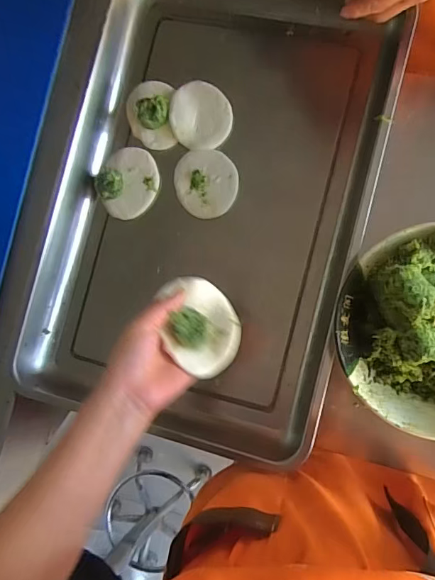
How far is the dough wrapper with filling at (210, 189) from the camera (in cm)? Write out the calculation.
Opposite edges: (206, 149), (206, 220)
Physical span ≈ 9.2 cm
Span in the image = 220 - 149 = 71 px
Focal length ≈ 440 px
Distance = focal length · physical span / span in the image = 440 · 9.2 / 71 = 57.0 cm
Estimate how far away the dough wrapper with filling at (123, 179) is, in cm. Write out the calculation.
Opposite edges: (127, 147), (127, 220)
Physical span ≈ 9.8 cm
Span in the image = 220 - 147 = 73 px
Distance = focal length · physical span / span in the image = 440 · 9.8 / 73 = 59.1 cm
